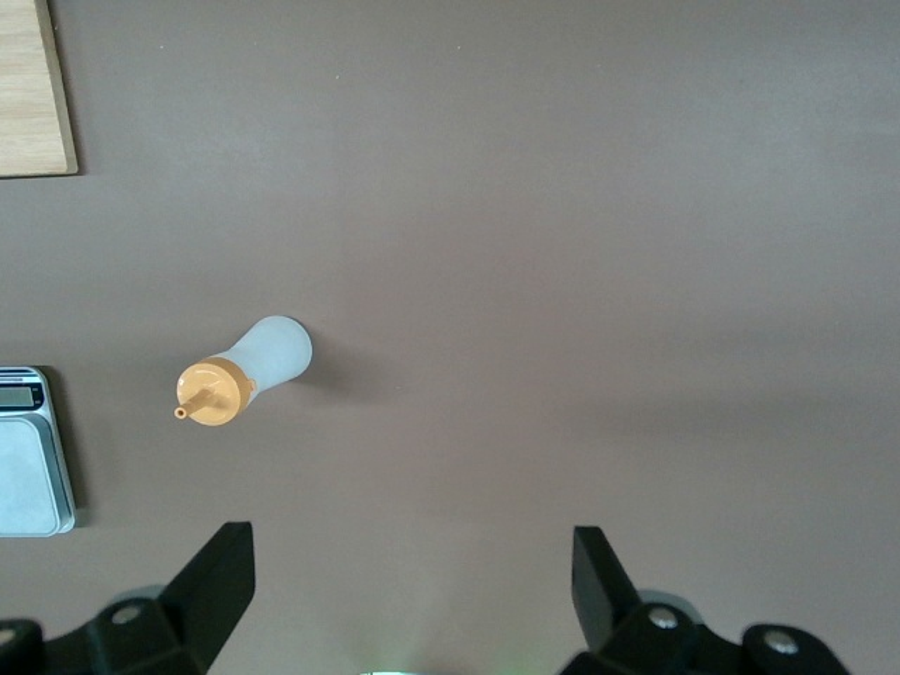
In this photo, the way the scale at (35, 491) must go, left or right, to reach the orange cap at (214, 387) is right.
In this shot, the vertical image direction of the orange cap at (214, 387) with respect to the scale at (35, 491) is up.
